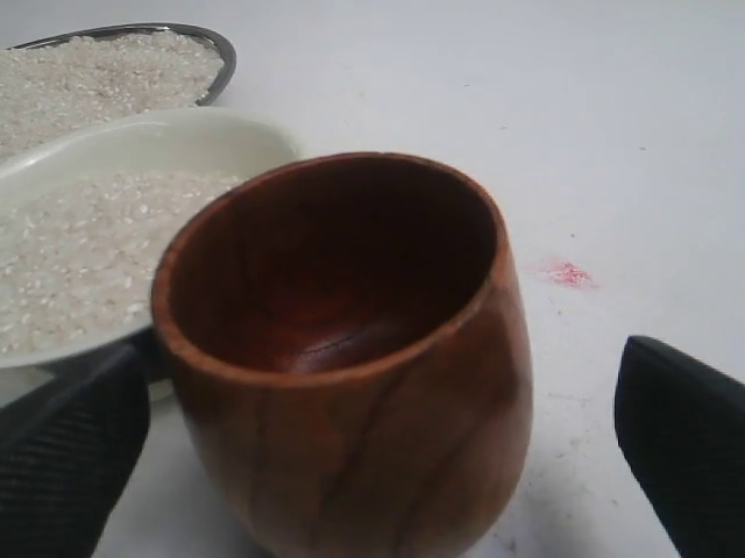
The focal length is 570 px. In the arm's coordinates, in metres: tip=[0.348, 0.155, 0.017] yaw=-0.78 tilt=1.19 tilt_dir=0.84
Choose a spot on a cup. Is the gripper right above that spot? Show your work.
Cup: pixel (350, 384)
Where the gripper would land: (396, 507)
Offset right in the image ≈ -0.001 m
Offset up in the image ≈ -0.016 m (measured in the arm's xy plane; from this camera angle, the point appears above the landing spot)
Image right, in the arm's axes = (cos(yaw), sin(yaw)) = (cos(-0.78), sin(-0.78)) = (0.711, -0.703)
Image up, in the arm's axes = (-sin(yaw), cos(yaw)) = (0.703, 0.711)
Move = offset right × image right + offset up × image up = -0.001 × (0.711, -0.703) + (-0.016) × (0.703, 0.711) = (-0.012, -0.011) m
New position = tip + move = (0.348, 0.155) + (-0.012, -0.011) = (0.336, 0.144) m
Distance to move = √((-0.012)² + (-0.011)²) = 0.016 m
Lined up (within 0.02 m)? 0.016 < 0.02, so yes
